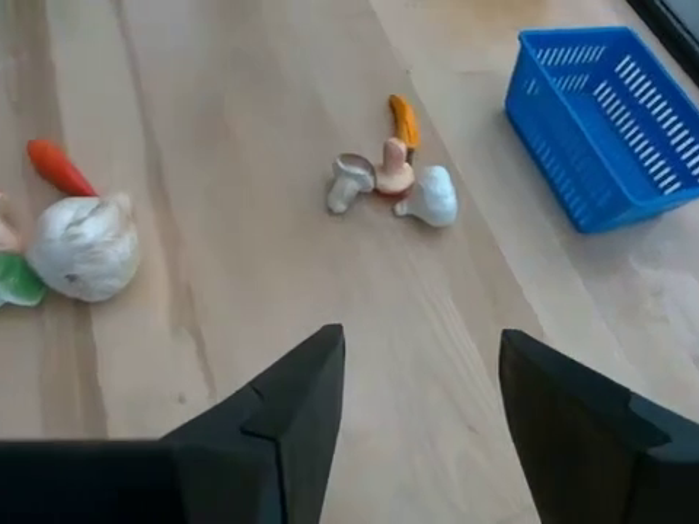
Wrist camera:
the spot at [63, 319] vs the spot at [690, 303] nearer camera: The spot at [63, 319].
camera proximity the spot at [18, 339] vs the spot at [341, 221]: The spot at [18, 339].
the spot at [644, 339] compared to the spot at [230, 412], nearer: The spot at [230, 412].
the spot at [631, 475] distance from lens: 5.7 centimeters.
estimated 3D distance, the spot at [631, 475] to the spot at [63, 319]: 24.8 centimeters.
